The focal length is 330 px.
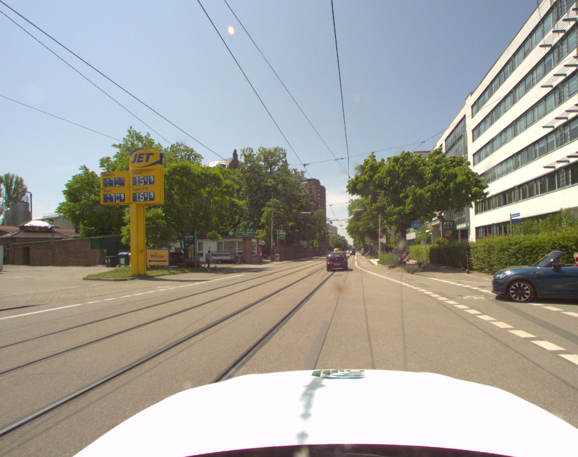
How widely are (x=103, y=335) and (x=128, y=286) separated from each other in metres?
12.6

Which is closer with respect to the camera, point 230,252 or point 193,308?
point 193,308

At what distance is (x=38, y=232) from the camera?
55845 millimetres

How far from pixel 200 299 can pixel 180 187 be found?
2075cm

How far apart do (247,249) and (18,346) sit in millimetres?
36356

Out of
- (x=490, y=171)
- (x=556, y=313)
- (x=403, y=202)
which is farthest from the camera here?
(x=490, y=171)

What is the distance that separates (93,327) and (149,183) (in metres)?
15.7

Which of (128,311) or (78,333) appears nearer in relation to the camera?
(78,333)

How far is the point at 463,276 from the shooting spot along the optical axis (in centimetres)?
1587

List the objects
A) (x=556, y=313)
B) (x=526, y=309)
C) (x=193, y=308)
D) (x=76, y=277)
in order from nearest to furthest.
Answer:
(x=556, y=313)
(x=526, y=309)
(x=193, y=308)
(x=76, y=277)

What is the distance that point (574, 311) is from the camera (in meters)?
6.49

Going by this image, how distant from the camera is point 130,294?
570 inches

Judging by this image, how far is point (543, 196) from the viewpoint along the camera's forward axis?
78.8 ft

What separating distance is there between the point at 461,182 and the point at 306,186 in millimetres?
61676

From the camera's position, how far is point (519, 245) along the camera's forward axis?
43.7ft

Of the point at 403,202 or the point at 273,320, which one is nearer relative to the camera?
the point at 273,320

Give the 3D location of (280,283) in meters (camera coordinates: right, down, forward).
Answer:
(-0.30, 2.76, 16.60)

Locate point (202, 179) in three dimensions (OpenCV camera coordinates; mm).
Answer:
(-7427, -4279, 30921)

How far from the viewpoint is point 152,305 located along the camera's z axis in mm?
10695

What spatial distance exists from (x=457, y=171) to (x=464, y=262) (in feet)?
19.8

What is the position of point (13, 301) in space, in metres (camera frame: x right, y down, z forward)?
(-10.00, 2.69, 13.50)

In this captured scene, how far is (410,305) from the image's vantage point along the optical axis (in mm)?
8335

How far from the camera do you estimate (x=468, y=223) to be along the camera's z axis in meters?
40.8
